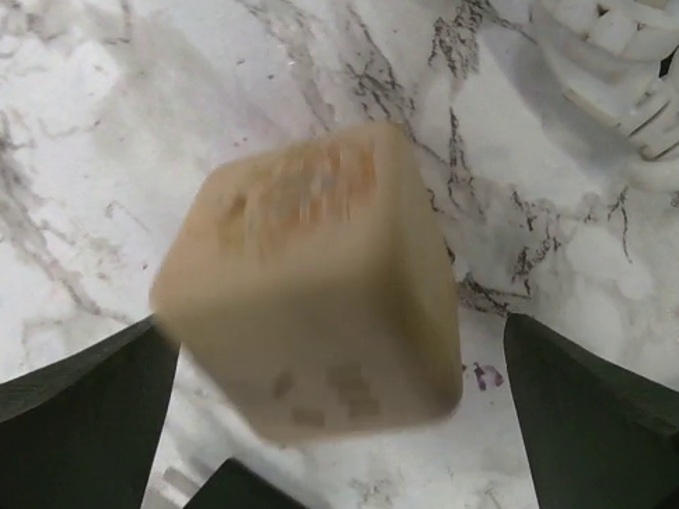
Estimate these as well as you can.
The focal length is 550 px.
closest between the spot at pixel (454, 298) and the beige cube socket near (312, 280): beige cube socket near (312, 280)
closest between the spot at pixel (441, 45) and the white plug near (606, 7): white plug near (606, 7)
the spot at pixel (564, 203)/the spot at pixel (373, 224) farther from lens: spot at pixel (564, 203)
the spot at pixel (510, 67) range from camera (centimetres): 16
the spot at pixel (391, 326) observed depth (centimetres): 11
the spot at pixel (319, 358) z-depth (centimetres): 12
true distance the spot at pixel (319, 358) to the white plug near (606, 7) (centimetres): 9
